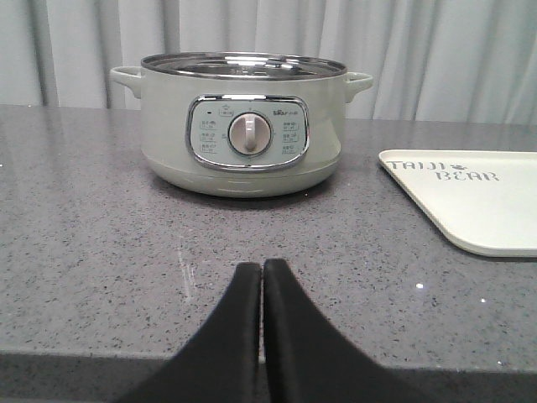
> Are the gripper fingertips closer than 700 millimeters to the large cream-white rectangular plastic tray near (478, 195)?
Yes
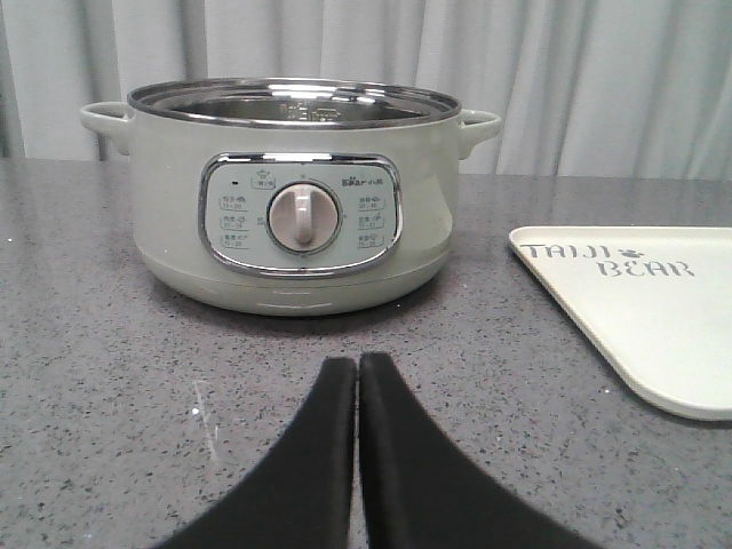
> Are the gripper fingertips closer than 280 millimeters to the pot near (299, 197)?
Yes
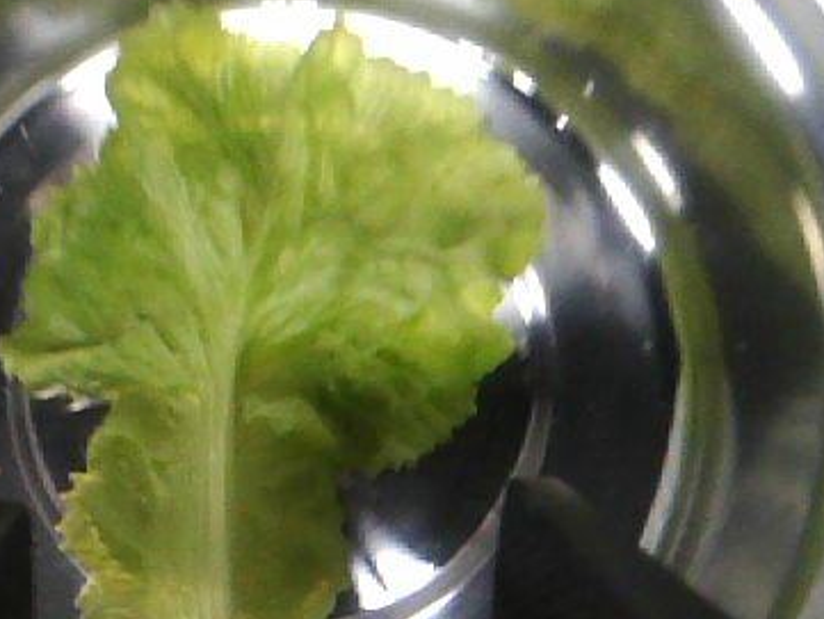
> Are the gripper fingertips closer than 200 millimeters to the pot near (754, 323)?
Yes
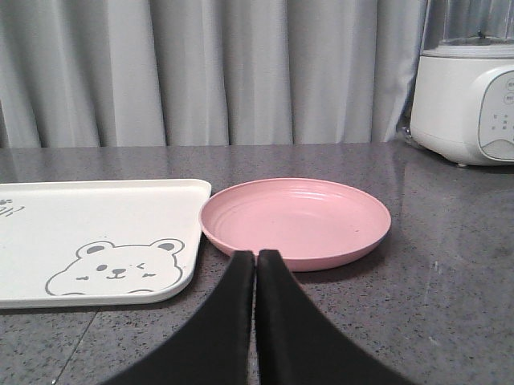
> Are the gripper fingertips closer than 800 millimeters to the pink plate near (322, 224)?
Yes
